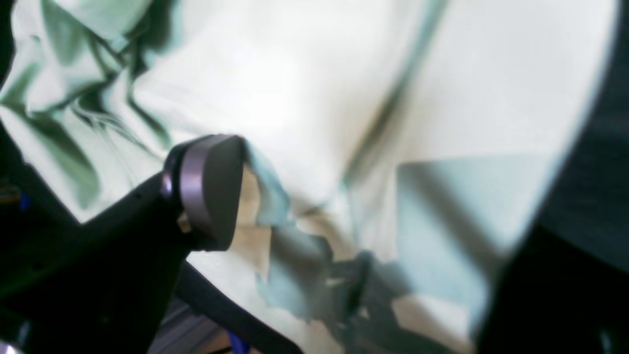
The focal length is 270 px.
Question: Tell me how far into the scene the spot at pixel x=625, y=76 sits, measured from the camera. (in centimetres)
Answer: It's roughly 6.7 centimetres from the lens.

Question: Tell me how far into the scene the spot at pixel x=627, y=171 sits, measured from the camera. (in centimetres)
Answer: It's roughly 7.1 centimetres from the lens.

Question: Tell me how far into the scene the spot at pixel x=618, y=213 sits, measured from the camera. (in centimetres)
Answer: It's roughly 7.4 centimetres from the lens.

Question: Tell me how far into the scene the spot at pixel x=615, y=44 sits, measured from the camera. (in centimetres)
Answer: It's roughly 6.6 centimetres from the lens.

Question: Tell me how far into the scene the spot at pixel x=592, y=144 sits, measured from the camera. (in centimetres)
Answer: It's roughly 7.1 centimetres from the lens.

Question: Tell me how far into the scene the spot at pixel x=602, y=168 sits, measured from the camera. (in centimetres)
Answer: It's roughly 7.4 centimetres from the lens.

